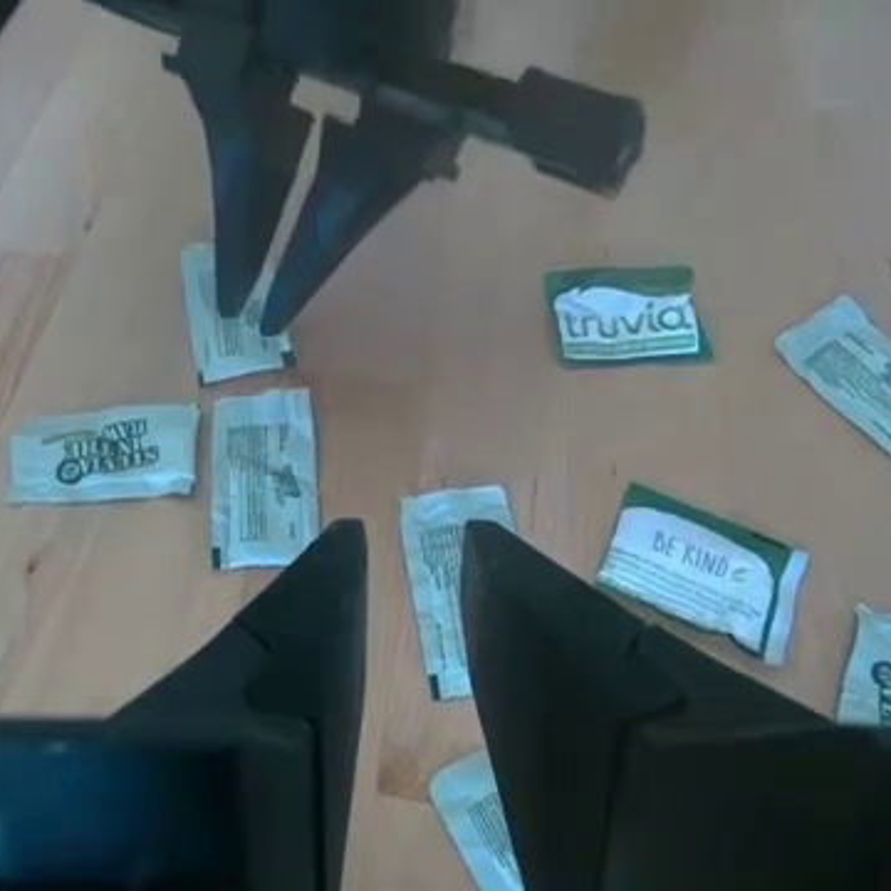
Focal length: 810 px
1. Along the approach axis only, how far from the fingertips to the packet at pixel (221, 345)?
181 millimeters.
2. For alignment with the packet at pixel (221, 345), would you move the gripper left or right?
Left.
